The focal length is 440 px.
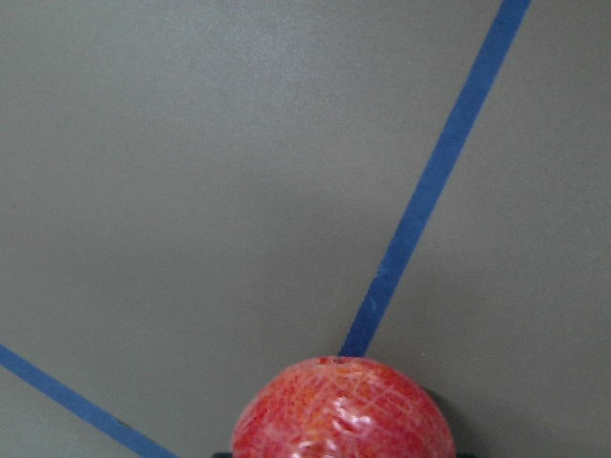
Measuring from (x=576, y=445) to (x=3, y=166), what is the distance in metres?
0.29

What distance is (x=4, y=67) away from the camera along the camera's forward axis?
0.751 ft

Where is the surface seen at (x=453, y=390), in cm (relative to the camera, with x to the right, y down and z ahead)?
(5.8, 6.4, 17.2)

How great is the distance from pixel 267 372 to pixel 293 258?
5.1 cm

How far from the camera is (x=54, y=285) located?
0.723ft

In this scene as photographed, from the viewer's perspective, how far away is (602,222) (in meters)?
0.16

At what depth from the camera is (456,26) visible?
172 mm

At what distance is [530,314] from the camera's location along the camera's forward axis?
0.17m

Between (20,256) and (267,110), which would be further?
(20,256)

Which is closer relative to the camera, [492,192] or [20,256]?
[492,192]

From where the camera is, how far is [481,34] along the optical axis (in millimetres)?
169

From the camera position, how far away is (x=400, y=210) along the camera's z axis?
0.18 m

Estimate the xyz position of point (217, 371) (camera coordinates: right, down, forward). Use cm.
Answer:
(-4.0, 6.5, 19.8)

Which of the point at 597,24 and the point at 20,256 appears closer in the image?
the point at 597,24

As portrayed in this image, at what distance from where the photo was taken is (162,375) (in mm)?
205

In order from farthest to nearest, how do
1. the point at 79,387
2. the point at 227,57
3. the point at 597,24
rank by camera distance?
the point at 79,387 > the point at 227,57 > the point at 597,24

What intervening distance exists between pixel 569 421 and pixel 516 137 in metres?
0.11

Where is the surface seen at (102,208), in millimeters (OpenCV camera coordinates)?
(-98, -9, 213)

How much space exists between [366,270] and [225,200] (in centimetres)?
6.9

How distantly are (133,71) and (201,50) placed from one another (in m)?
0.04

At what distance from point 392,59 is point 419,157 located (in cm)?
4.2

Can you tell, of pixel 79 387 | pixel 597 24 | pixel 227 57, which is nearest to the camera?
pixel 597 24

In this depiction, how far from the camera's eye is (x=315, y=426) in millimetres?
136
